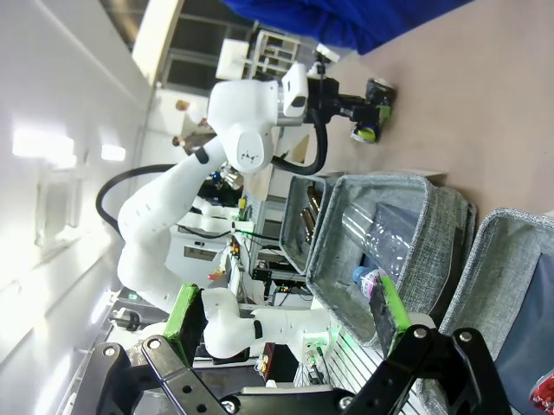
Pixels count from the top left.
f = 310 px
Q1. distance camera the spot at pixel 99,264
Measure in m. Just the number.
A1. 3.42

Q2. Check whether the distance from the camera to the spot at pixel 86,158 is below 2 metres. (yes/no)
A2. No

Q3. Is the spot at pixel 480,185 nearer than 0.7 metres to the camera or not? (yes/no)
A3. Yes

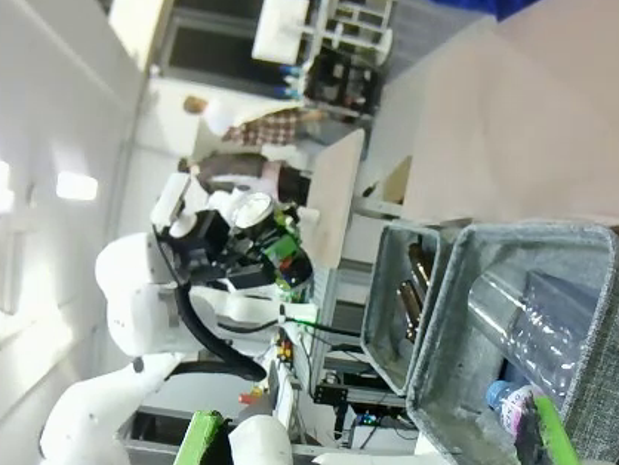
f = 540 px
Q4. distance camera the spot at pixel 523,74
Measure in m. Just the number.
A4. 0.66

Q5. Check whether the distance from the camera to the spot at pixel 504,24 is below 0.3 metres. (yes/no)
A5. No

Q6. Is the spot at pixel 249,85 nearer than 10 metres to the camera or not? (yes/no)
A6. Yes

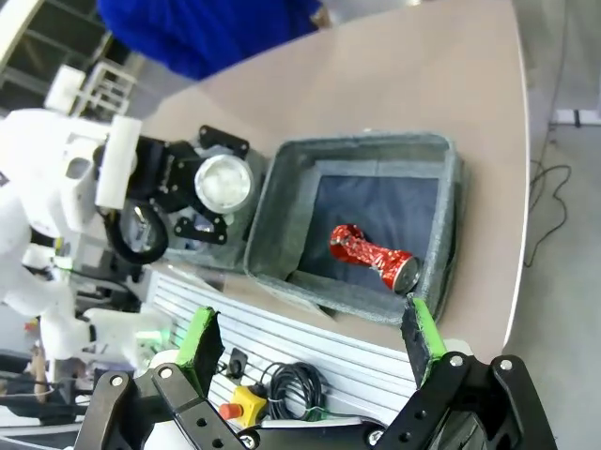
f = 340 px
Q7. distance camera the spot at pixel 497,172
Measure in m. Just the number.
A7. 0.38

Q8. Check whether the distance from the camera to the spot at pixel 94,82 is below 1.9 metres. (yes/no)
A8. No

Q9. Is the spot at pixel 163,330 nearer than 0.57 metres to the camera or not? (yes/no)
A9. No

